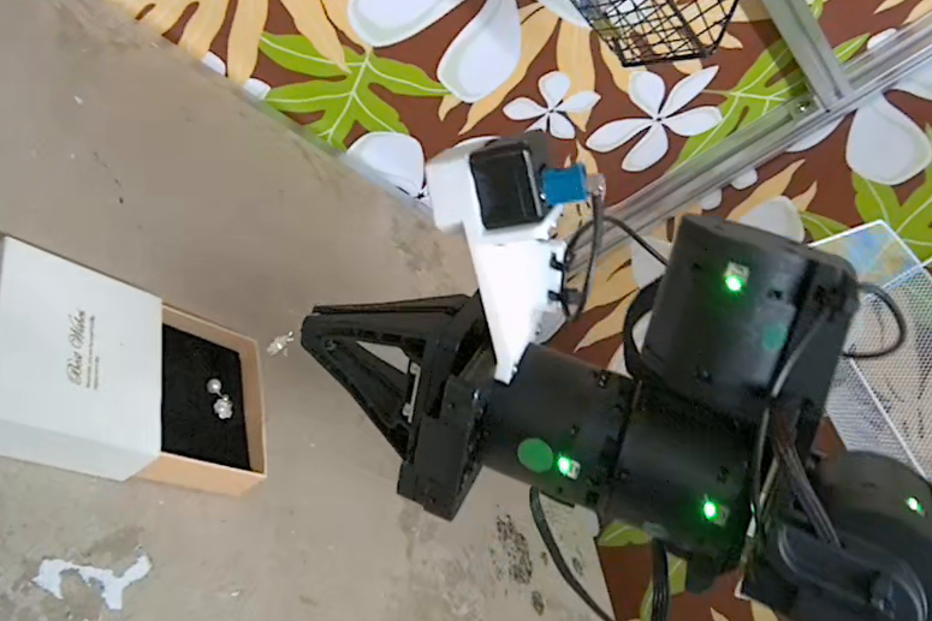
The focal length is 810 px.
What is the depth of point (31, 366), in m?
0.378
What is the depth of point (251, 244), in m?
0.607
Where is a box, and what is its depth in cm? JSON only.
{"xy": [89, 370], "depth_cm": 40.2}
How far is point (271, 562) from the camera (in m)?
0.483
